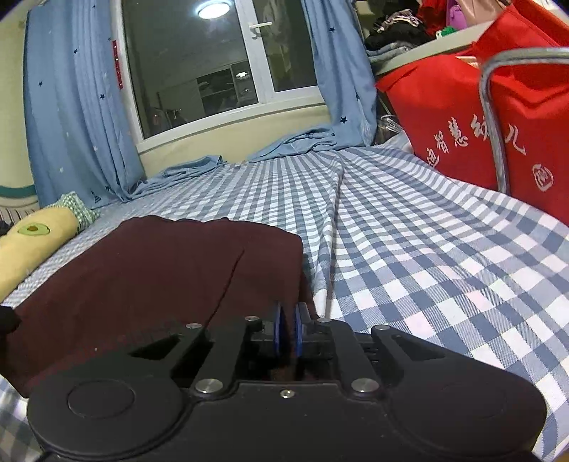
I want to know how far the point at (168,100) is from the camera. Answer: 52in
How much more distant from the viewpoint is the point at (275,159) than the point at (503,309)? Answer: 39in
Any idea how far the point at (161,153) is from the point at (275,159)? Answer: 28in
